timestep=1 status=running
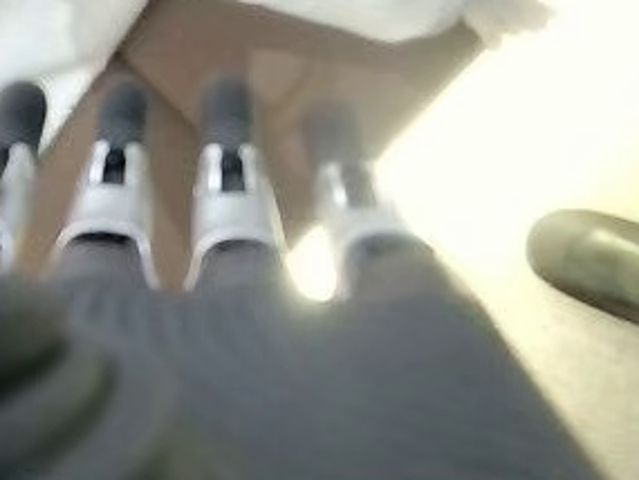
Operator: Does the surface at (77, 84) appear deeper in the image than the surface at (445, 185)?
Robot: Nope
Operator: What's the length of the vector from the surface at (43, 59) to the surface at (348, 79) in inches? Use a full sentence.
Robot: A string stretched from the surface at (43, 59) to the surface at (348, 79) would measure 7.6 inches.
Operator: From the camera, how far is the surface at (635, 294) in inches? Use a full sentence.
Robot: Measured from the camera, the surface at (635, 294) is 19.9 inches away.
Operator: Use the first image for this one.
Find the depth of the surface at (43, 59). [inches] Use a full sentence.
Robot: The distance between the lens and the surface at (43, 59) is 14.9 inches.
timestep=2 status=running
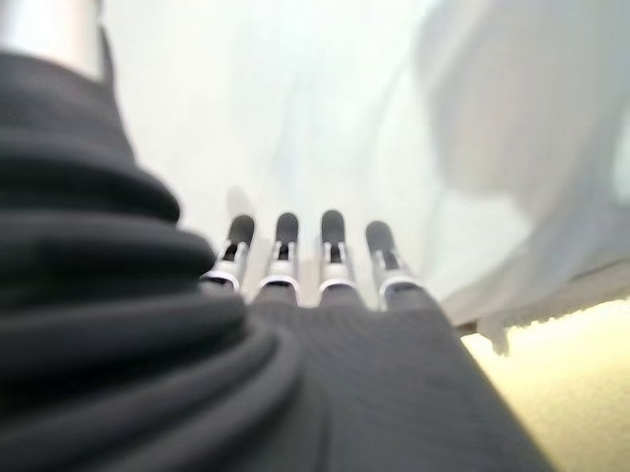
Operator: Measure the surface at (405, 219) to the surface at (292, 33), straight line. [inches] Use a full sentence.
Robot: The surface at (292, 33) lies at a distance from the surface at (405, 219) of about 8.5 inches.
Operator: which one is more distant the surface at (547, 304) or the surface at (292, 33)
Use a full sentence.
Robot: Ranking the surface at (547, 304) and the surface at (292, 33) by depth, the farther comes out as the surface at (292, 33).
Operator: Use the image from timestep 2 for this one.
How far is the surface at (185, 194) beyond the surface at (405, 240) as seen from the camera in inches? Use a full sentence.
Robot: Compared with the surface at (405, 240), the surface at (185, 194) is farther from the lens by 3.2 inches.
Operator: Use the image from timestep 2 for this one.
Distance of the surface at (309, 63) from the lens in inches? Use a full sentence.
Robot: The photo places the surface at (309, 63) at a depth of 11.3 inches.
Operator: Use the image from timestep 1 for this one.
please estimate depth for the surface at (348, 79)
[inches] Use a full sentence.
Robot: By my estimate, the surface at (348, 79) is 17.1 inches from the camera.
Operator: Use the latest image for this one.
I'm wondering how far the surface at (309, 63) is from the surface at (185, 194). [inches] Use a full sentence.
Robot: The estimated distance from the surface at (309, 63) to the surface at (185, 194) is 7.8 inches.
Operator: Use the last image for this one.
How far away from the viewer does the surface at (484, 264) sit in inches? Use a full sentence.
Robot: The photo places the surface at (484, 264) at a depth of 10.0 inches.
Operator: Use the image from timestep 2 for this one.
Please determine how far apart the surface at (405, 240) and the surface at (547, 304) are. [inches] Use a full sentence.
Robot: As the crow flies, the surface at (405, 240) to the surface at (547, 304) is 5.2 inches.
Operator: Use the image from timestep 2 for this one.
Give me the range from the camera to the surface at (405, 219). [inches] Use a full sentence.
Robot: The surface at (405, 219) is at a depth of 10.5 inches.
